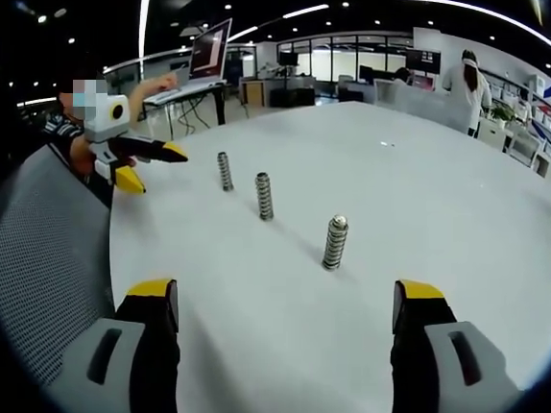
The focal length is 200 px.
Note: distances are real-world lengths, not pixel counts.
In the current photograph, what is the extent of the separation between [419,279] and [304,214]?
155 mm

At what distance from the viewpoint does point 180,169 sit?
1.276 feet

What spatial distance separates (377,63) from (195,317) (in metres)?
5.673

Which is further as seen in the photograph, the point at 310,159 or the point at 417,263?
the point at 310,159

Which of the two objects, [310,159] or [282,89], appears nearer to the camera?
[310,159]

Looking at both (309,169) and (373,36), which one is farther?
(373,36)

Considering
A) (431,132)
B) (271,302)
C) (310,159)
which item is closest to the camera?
(271,302)

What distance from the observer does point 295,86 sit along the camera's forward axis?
4356 mm

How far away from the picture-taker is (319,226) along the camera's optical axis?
23.1cm

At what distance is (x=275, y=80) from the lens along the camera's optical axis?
4190 mm

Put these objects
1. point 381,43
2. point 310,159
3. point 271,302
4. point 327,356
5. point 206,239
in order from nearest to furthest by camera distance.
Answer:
point 327,356 < point 271,302 < point 206,239 < point 310,159 < point 381,43

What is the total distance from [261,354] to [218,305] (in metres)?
0.058

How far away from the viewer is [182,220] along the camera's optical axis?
0.254m

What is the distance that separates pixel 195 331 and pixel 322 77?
6.103m

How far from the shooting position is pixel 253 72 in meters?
4.840

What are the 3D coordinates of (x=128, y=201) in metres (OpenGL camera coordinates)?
(-0.271, 0.006, -0.303)

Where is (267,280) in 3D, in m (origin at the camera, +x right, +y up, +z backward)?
(-0.007, -0.068, -0.176)

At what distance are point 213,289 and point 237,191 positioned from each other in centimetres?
16.6

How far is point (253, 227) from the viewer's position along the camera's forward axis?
237mm

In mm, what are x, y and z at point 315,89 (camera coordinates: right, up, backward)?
(1029, 3011, -4584)

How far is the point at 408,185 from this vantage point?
0.288 m

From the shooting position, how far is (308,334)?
0.432 ft

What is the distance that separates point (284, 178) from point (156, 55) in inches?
266.86
